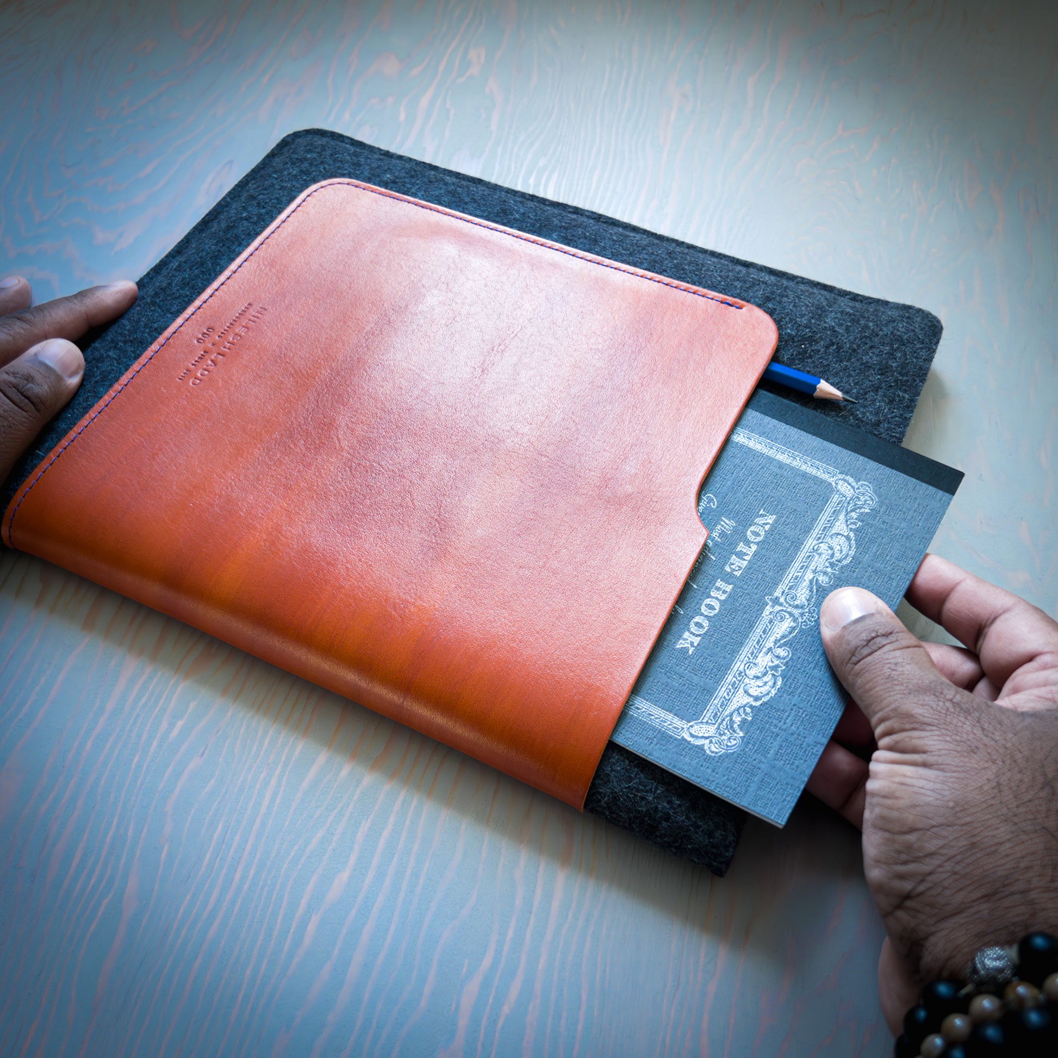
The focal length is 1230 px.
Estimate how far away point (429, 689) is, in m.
0.406
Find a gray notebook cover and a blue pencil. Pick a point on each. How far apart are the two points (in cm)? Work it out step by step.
Gray notebook cover: pixel (769, 600), depth ≈ 41.3 cm
Blue pencil: pixel (804, 383), depth ≈ 45.8 cm
Difference in the image plane ≈ 8.1 cm
Depth difference = 45.8 - 41.3 = 4.5 cm
Straight-line distance = √(difference in the image plane² + depth difference²) = √(8.1² + 4.5²) = 9.3 cm
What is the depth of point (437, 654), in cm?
40.6
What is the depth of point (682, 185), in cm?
57.9
